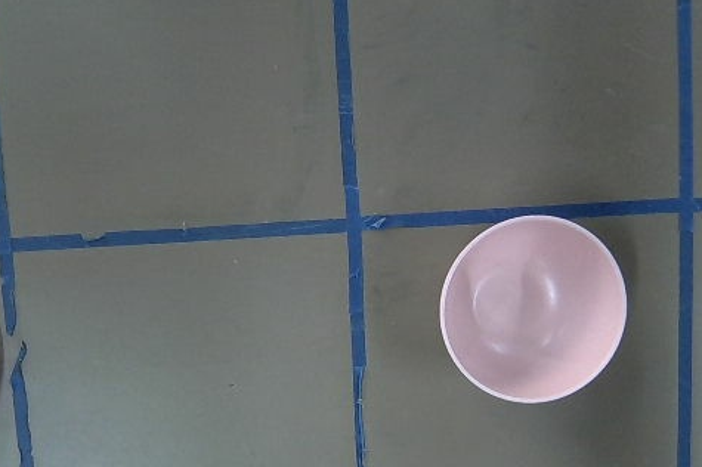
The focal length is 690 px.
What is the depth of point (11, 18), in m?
0.457
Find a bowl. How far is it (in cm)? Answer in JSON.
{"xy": [532, 299], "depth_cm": 48.4}
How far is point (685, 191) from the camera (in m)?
0.481
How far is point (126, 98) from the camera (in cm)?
46.5
